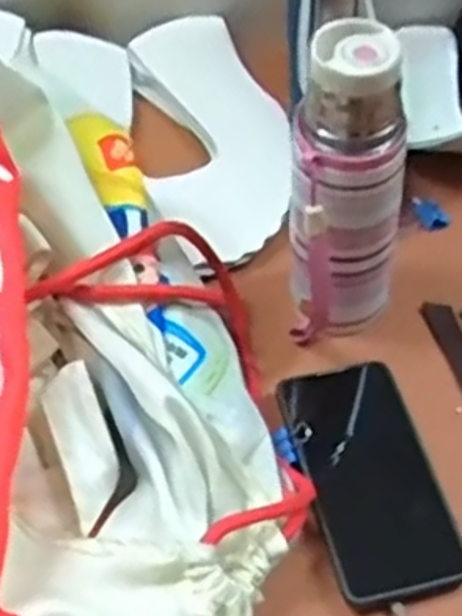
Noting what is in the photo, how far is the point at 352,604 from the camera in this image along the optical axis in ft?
1.588

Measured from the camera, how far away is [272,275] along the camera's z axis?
2.149ft

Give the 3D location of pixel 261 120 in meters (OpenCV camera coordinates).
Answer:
(0.025, -0.144, 0.734)

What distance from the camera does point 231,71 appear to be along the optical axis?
2.523 ft

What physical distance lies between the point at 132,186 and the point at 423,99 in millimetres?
301

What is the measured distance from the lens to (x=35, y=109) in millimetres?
549

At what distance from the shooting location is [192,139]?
748 millimetres

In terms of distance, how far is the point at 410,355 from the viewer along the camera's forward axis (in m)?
0.596

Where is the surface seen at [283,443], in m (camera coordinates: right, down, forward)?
(0.032, 0.084, 0.552)

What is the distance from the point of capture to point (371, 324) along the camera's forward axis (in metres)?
0.619

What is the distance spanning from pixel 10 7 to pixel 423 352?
0.451 metres

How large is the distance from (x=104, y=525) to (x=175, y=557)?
2.62 inches

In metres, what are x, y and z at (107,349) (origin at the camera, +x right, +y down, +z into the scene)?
(-0.068, 0.024, 0.507)

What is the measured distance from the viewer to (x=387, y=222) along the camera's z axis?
0.556 metres

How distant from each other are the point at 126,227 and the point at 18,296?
97 millimetres

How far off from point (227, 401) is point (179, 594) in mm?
121

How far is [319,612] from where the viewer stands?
1.610 feet

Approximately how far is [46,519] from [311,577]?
15.5cm

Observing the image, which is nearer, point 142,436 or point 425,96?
point 142,436
